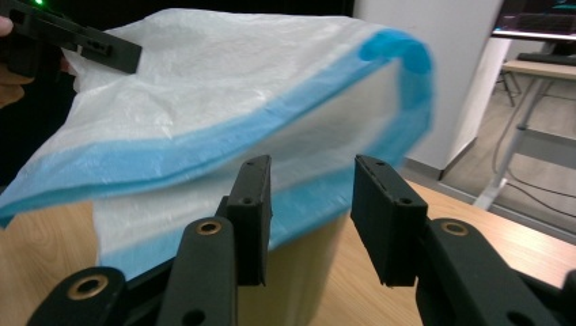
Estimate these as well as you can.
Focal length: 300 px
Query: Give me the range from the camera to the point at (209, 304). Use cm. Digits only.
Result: 4.4
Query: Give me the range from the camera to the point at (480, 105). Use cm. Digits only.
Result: 190.6
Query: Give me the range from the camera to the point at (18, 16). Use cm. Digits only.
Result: 20.0
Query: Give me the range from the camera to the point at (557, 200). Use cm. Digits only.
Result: 165.3
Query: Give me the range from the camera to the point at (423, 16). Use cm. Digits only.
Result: 152.7
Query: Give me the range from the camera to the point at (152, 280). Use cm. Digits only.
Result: 6.1
